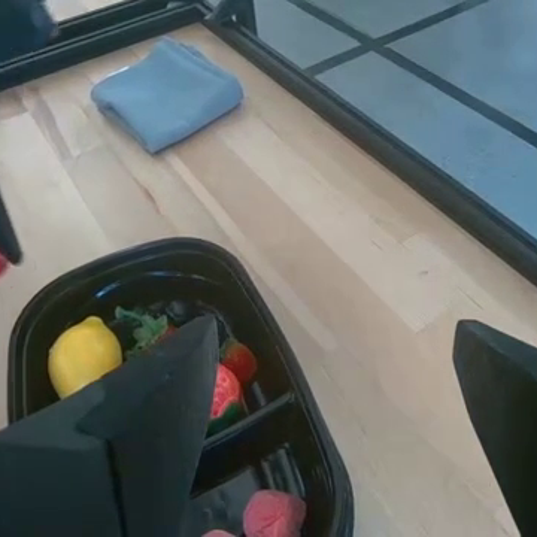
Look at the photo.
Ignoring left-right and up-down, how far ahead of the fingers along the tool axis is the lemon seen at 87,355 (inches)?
6.5

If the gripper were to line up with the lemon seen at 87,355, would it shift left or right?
left

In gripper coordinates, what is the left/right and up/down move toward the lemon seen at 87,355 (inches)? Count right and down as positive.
(-5.5, 3.9)

